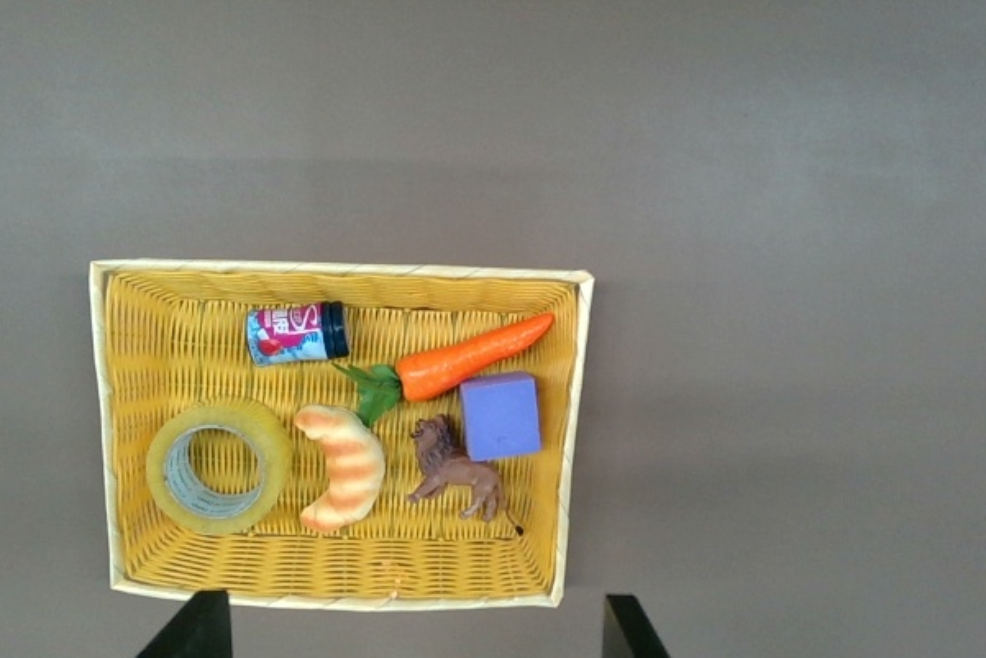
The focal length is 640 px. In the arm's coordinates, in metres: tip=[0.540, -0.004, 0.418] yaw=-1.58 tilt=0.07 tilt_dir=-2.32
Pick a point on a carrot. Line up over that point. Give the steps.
Carrot: at (425, 374)
Where the gripper would land: (423, 376)
Error right in the image ≈ 0.002 m
Error up in the image ≈ 0.002 m
Image right, in the arm's axes = (cos(yaw), sin(yaw)) = (cos(-1.58), sin(-1.58)) = (-0.009, -1.000)
Image up, in the arm's axes = (-sin(yaw), cos(yaw)) = (1.000, -0.009)
Move = error right × image right + error up × image up = 0.002 × (-0.009, -1.000) + 0.002 × (1.000, -0.009) = (0.002, -0.002) m
Target = tip + move = (0.540, -0.004) + (0.002, -0.002) = (0.542, -0.006) m
Length of the move = √(0.002² + (-0.002)²) = 0.003 m
Lined up before moving (within 0.02 m)? 0.003 < 0.02, so yes
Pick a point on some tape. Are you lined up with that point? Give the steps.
Tape: at (200, 507)
Where the gripper would land: (423, 376)
Error right in the image ≈ -0.193 m
Error up in the image ≈ -0.110 m
Image right, in the arm's axes = (cos(yaw), sin(yaw)) = (cos(-1.58), sin(-1.58)) = (-0.009, -1.000)
Image up, in the arm's axes = (-sin(yaw), cos(yaw)) = (1.000, -0.009)
Move = error right × image right + error up × image up = -0.193 × (-0.009, -1.000) + (-0.110) × (1.000, -0.009) = (-0.108, 0.194) m
Target = tip + move = (0.540, -0.004) + (-0.108, 0.194) = (0.432, 0.190) m
Length of the move = √((-0.108)² + 0.194²) = 0.222 m
Lined up (within 0.02 m)? 0.222 ≥ 0.02, so no
